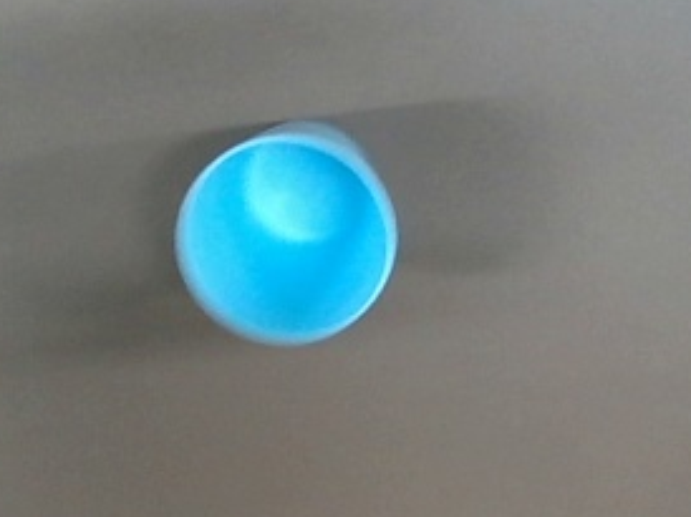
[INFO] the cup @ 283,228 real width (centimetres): 9.1
